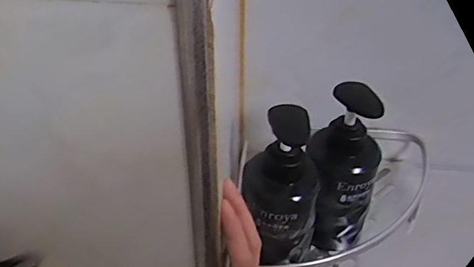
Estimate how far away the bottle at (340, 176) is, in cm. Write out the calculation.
Endpoints: (350, 81), (338, 250)
True size: about 16.3 cm
Size in the image = sqrt((350 - 338)^2 + (250 - 81)^2) = 169 px
Focal length: about 470 px
Depth = focal length * true size / size in the image = 470 * 16.3 / 169 = 45.3 cm
